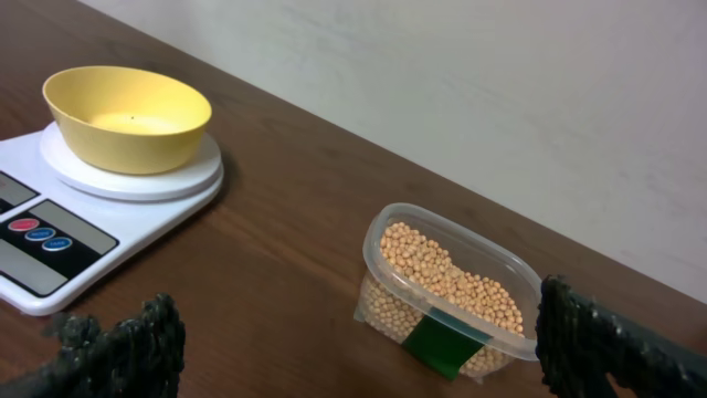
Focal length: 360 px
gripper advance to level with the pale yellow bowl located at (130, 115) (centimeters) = 26.6
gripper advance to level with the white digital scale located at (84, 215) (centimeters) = 15.9
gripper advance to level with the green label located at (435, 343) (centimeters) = 12.7
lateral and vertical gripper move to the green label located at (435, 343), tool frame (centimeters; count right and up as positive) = 6.3, -13.9
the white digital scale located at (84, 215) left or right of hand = left
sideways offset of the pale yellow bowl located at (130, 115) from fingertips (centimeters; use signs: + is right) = -21.0
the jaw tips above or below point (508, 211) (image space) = below
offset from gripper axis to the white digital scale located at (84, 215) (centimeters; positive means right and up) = -19.6, -4.9
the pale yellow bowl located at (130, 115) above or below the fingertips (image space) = above
